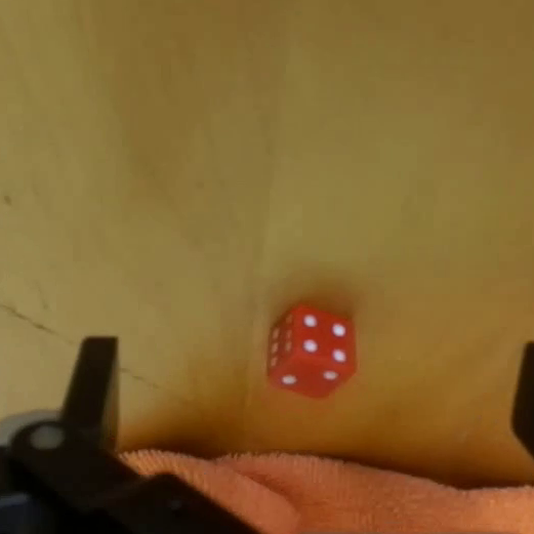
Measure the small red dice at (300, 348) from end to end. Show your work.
Real span ≈ 2.1 cm
Edges: (269, 339), (354, 364)
Apparent span = √((354 - 269)² + (364 - 339)²) = 89 px
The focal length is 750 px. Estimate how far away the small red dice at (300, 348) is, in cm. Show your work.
Depth = focal length × real span / apparent span = 750 × 2.1 / 89 = 17.7 cm
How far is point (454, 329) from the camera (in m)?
0.18
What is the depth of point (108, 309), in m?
0.19
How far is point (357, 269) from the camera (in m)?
0.16
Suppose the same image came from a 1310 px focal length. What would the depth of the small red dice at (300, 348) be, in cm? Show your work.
Depth = focal length × real span / apparent span = 1310 × 2.1 / 89 = 30.9 cm
